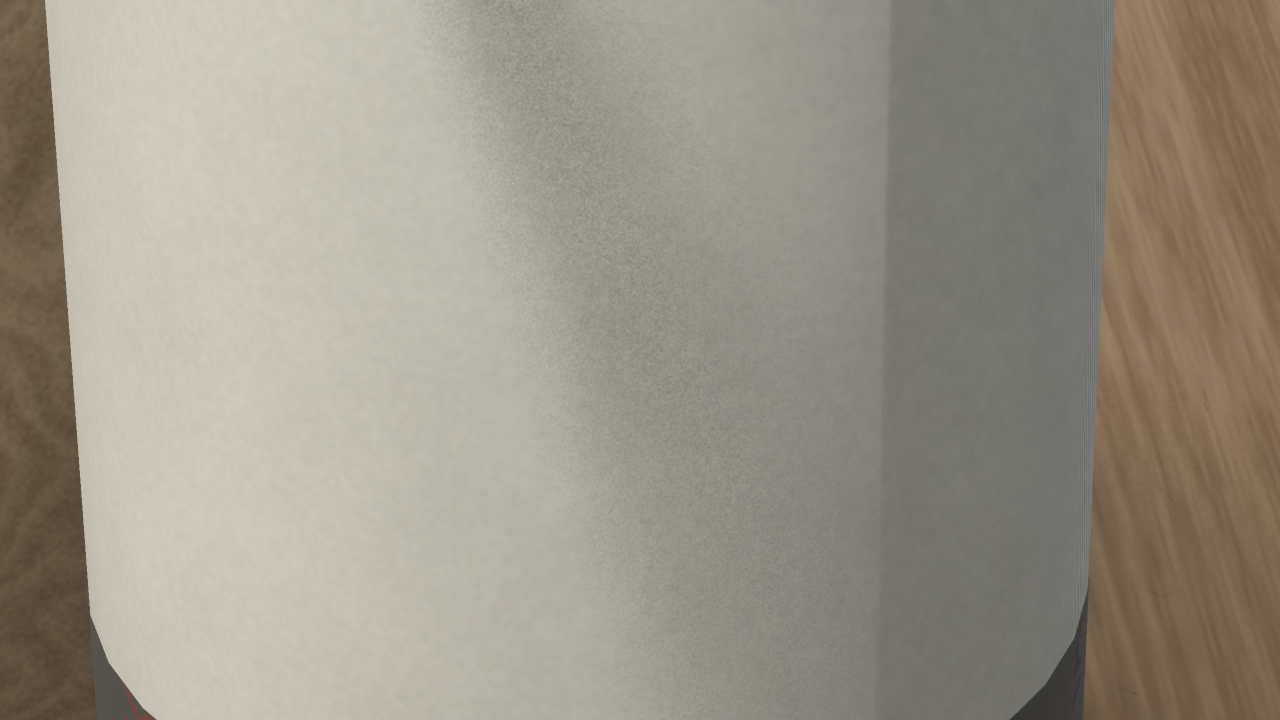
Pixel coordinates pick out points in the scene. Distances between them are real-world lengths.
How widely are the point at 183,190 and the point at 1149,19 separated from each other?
502mm

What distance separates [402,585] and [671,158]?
44 mm

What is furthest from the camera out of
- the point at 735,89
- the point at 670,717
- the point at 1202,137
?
the point at 1202,137

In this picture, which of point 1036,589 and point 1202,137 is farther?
point 1202,137

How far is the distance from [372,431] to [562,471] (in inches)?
0.60

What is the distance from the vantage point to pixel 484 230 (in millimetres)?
381

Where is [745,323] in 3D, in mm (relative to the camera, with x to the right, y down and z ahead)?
(8, -3, 387)

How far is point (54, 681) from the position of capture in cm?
48.6

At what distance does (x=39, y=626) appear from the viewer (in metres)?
0.483

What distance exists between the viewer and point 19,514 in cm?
47.5

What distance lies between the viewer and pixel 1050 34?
0.395m

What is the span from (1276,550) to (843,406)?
0.347 meters

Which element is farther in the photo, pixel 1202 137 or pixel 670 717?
pixel 1202 137

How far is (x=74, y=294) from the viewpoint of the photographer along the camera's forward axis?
0.420m

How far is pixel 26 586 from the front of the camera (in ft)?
1.574

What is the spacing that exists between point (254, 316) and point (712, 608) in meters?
0.043

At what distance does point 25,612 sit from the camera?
18.93 inches

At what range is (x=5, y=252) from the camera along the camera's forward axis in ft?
1.514

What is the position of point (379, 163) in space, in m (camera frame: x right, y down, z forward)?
(-0.020, -0.015, 0.381)

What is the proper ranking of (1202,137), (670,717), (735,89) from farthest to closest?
(1202,137)
(670,717)
(735,89)

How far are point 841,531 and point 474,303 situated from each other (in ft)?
0.122

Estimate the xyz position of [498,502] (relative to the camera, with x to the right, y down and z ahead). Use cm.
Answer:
(-1.1, 1.1, 39.4)
